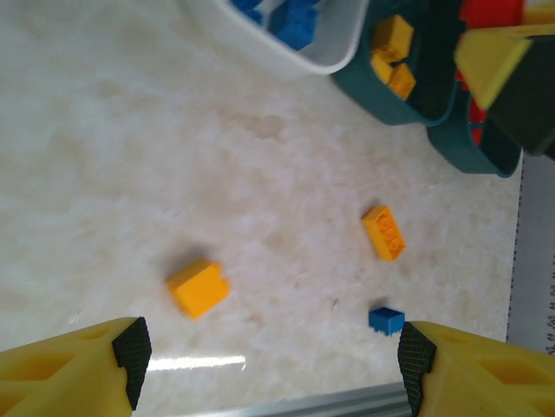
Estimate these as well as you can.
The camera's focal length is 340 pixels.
- Want the orange lego near (x=380, y=226) closer to the image centre? Push it from which side, left or right?
= right
- Swinging the camera to the left, is the orange lego near (x=380, y=226) lost from view later or earlier than the middle of the current shot?
= earlier
- If you stood in front of the camera, facing it, which way, left or right, would you turn your head to look straight at the blue lego near (x=386, y=321)?
= left
